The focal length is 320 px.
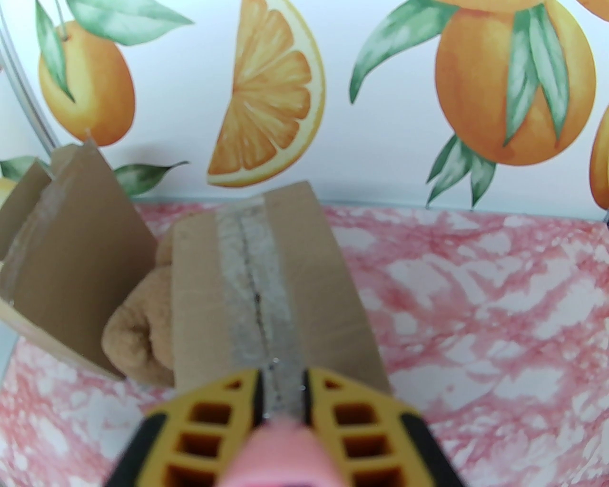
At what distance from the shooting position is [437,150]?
1.304ft

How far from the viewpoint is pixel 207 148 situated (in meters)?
0.500

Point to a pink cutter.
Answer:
[280, 452]

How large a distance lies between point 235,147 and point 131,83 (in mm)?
210

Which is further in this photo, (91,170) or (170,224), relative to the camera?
(170,224)

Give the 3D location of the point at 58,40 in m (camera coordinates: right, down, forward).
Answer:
(-0.403, -0.335, 0.359)

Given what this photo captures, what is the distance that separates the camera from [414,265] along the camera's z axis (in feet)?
1.290

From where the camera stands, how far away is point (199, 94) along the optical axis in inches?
16.65

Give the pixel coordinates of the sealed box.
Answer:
(212, 304)

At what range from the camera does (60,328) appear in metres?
0.267

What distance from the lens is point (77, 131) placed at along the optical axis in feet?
1.729

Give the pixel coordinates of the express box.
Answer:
(267, 294)

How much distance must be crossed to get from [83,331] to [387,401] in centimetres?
36.5

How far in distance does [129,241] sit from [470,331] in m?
0.459

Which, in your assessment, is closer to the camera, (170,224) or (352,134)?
(352,134)

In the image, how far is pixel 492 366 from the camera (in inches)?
10.84

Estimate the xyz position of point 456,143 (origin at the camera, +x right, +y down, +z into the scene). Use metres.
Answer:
(0.237, -0.117, 0.379)

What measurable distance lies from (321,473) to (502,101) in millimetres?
434

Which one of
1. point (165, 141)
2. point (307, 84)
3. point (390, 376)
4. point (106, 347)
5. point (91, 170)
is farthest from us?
point (165, 141)

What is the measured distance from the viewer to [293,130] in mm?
438
